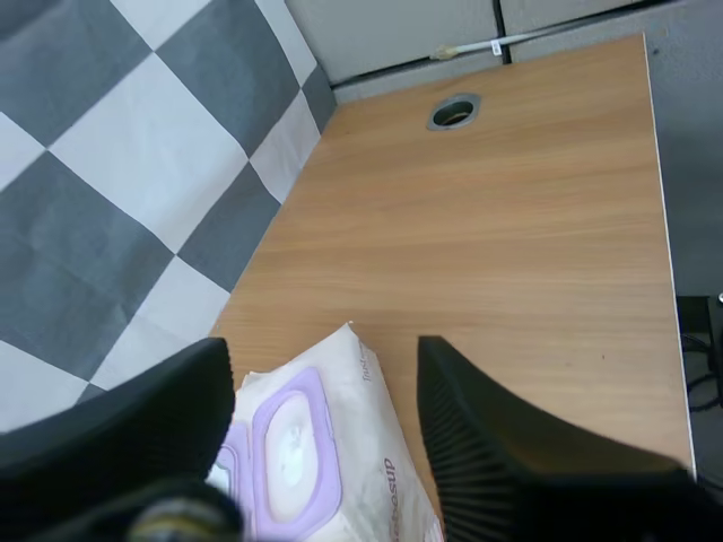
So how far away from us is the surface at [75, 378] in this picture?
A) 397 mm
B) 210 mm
A)
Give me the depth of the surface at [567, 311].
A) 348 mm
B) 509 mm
A)
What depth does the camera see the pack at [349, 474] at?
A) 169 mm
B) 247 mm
B)
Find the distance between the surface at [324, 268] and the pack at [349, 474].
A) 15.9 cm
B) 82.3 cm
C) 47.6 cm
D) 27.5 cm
D)
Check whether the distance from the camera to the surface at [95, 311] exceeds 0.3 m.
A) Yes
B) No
A)
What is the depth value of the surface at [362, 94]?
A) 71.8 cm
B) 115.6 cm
A)
